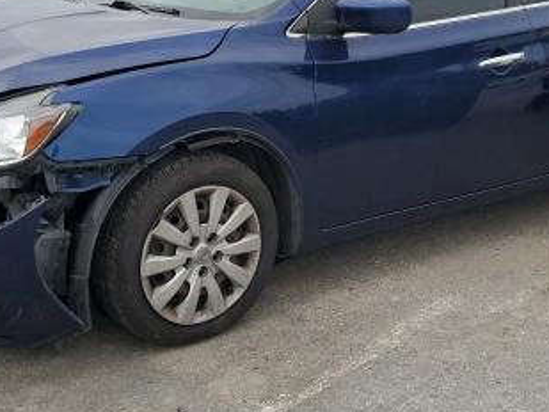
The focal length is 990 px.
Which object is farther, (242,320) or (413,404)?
(242,320)

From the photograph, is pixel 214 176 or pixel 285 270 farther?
pixel 285 270

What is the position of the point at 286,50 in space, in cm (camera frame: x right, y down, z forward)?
(5, -57, 359)

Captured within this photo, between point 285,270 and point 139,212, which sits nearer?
point 139,212

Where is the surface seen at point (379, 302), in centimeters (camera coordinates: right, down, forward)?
(42, 38, 399)

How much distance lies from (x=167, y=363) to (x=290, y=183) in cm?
78

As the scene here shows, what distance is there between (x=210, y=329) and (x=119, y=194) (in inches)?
25.7

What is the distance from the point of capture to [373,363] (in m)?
3.49

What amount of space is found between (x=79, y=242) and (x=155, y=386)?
1.78 feet

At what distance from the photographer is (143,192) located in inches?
129

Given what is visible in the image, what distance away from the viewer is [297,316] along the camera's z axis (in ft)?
12.7

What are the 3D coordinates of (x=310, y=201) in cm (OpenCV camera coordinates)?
(13, -2, 374)

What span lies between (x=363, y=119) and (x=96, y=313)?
4.07 ft

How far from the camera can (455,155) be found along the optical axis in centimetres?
411

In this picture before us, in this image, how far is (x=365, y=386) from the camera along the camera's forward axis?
3339mm

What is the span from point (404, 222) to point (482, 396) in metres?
1.00

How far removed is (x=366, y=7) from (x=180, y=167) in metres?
0.88

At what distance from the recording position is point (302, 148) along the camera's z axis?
11.9 ft

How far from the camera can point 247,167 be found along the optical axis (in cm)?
355

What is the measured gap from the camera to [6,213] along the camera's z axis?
316 cm

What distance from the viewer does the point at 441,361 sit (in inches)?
138
